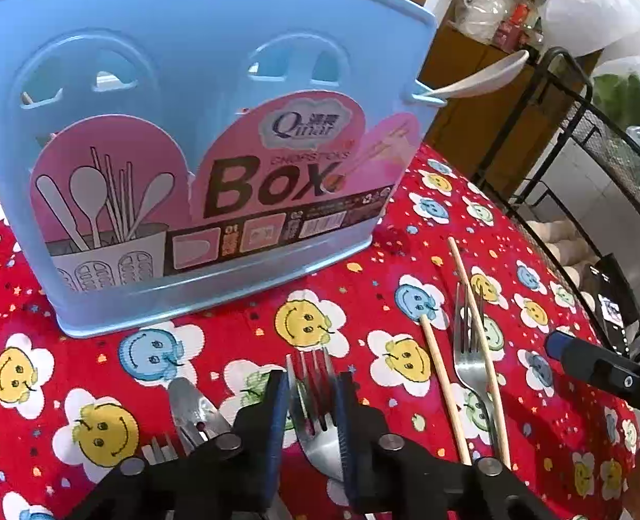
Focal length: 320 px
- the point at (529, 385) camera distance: 6.5 inches.
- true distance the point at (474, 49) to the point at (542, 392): 43.0 inches.
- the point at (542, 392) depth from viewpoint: 6.5 inches.
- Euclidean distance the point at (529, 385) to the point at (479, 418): 2.3 inches.
